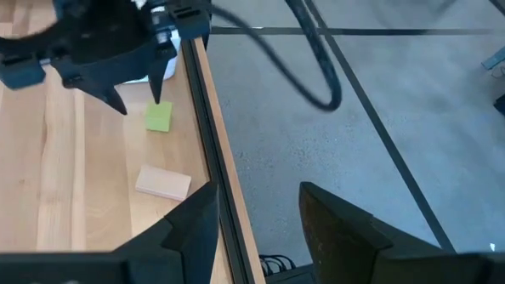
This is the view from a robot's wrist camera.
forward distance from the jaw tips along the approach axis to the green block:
26.9 centimetres.
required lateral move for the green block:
Left.
